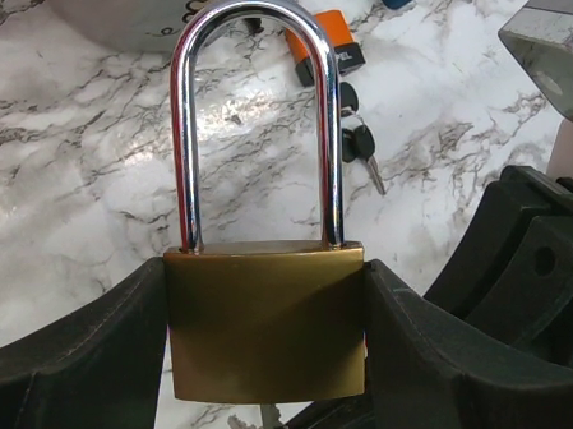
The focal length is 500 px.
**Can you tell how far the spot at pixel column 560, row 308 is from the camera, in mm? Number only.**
123

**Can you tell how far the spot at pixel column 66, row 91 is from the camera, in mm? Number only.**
280

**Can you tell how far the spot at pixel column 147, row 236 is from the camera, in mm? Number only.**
297

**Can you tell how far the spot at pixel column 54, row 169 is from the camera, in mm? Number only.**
276

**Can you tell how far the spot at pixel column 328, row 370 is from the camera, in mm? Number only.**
144

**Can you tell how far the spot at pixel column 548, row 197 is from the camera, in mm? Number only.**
144

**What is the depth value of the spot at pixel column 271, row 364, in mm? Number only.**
142

